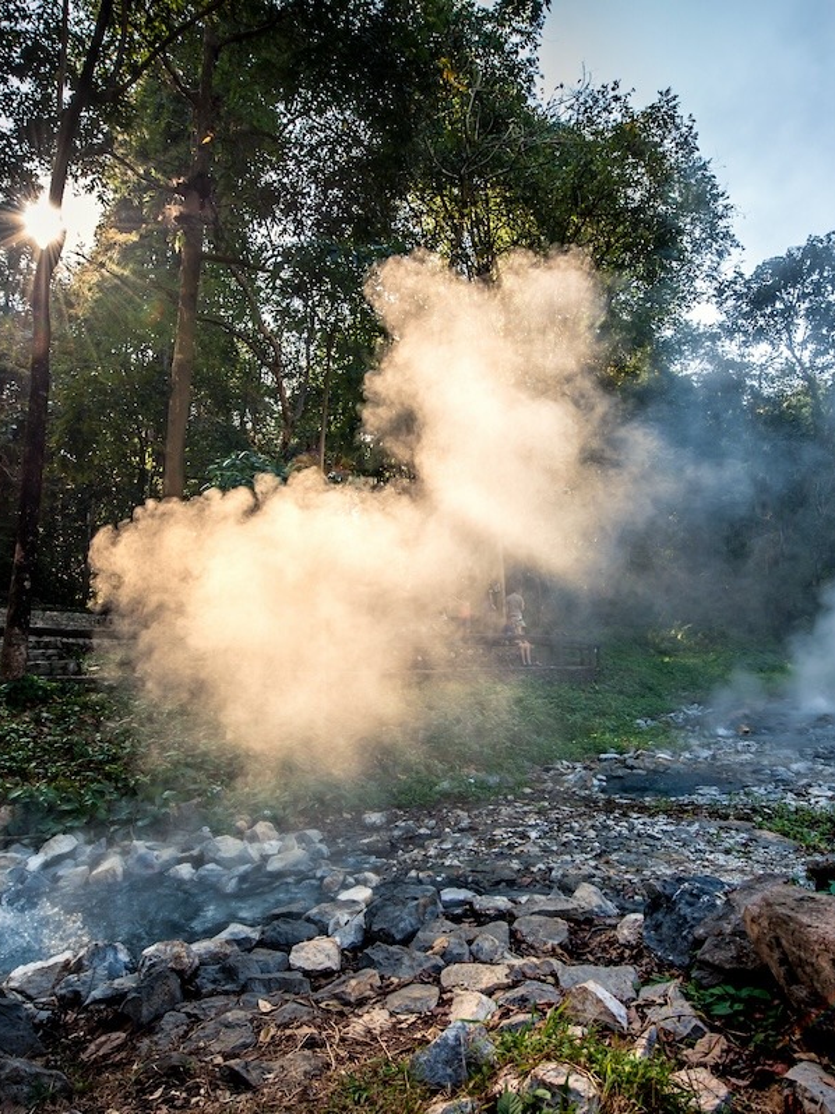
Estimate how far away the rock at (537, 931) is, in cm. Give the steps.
Opposite edges: (513, 930), (568, 930)
Actual span ≈ 30.4 cm
Apparent span = 568 - 513 = 55 px
Focal length ≈ 670 px
Depth = focal length × actual span / apparent span = 670 × 30.4 / 55 = 370.3 cm
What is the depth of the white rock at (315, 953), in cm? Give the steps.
Opposite edges: (288, 956), (342, 956)
Actual span ≈ 27.9 cm
Apparent span = 342 - 288 = 54 px
Depth = focal length × actual span / apparent span = 670 × 27.9 / 54 = 346.2 cm
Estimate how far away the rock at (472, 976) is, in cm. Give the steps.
Opposite edges: (439, 976), (512, 980)
Actual span ≈ 34.4 cm
Apparent span = √((512 - 439)² + (980 - 976)²) = 73 px
Depth = focal length × actual span / apparent span = 670 × 34.4 / 73 = 315.7 cm
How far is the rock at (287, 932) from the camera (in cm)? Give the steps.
Opposite edges: (261, 945), (310, 922)
Actual span ≈ 30.9 cm
Apparent span = √((310 - 261)² + (945 - 922)²) = 54 px
Depth = focal length × actual span / apparent span = 670 × 30.9 / 54 = 383.4 cm
